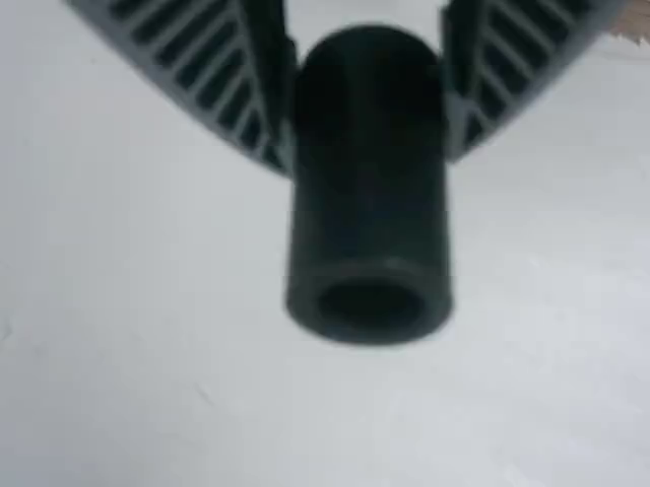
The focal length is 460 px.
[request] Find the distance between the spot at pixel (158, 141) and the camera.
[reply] roughly 0.252 m
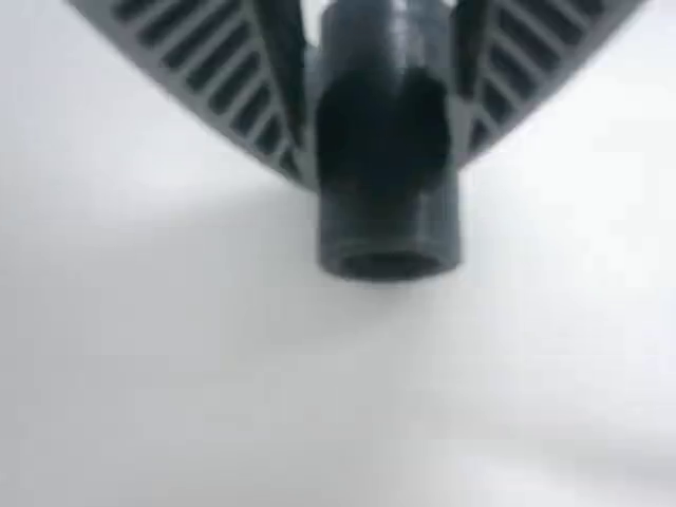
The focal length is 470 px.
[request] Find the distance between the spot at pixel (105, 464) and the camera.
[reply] roughly 0.172 m
